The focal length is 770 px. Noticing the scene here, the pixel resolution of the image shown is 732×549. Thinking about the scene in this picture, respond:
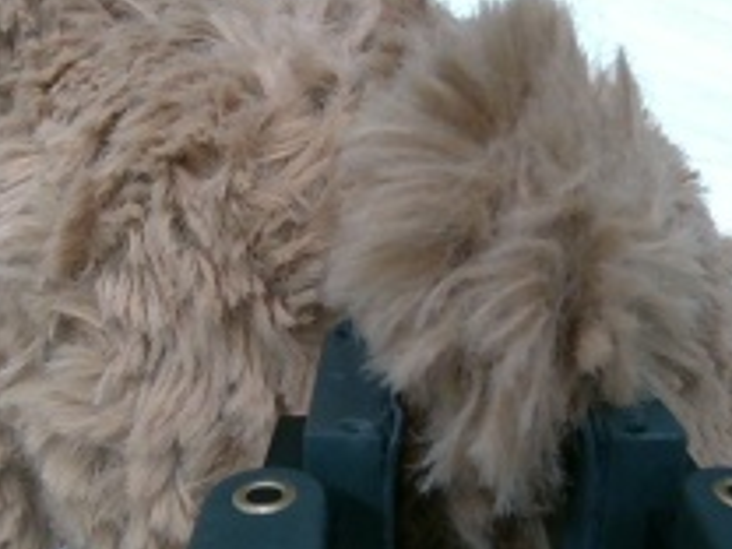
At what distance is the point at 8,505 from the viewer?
11.5 centimetres

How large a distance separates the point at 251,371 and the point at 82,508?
0.093 feet

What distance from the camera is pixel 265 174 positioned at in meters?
0.11

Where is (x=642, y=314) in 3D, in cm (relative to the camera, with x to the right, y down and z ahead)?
(3.2, 0.5, 8.6)

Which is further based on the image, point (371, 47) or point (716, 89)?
point (716, 89)

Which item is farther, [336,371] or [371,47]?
[371,47]

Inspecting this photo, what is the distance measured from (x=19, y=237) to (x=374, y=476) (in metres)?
0.07

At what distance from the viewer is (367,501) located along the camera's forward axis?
0.07 m

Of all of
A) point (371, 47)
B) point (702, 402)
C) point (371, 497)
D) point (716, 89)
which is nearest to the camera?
point (371, 497)

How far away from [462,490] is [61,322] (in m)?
0.06

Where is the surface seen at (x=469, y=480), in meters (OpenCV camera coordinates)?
(0.011, 0.023, 0.082)

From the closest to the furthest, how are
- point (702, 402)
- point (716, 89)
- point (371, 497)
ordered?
point (371, 497), point (702, 402), point (716, 89)

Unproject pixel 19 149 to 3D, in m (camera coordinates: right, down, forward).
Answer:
(-0.061, -0.022, 0.139)

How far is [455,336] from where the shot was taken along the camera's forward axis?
0.272ft

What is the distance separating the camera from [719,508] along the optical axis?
0.218ft

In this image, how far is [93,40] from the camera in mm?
157

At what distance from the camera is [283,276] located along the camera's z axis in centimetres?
10.2

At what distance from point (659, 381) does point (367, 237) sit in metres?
0.04

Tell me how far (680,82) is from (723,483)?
0.28 meters

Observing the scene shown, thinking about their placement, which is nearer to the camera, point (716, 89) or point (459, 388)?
point (459, 388)

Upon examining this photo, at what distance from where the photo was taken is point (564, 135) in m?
0.09

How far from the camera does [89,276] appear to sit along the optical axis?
4.44 inches

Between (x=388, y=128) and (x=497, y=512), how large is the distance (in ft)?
0.15
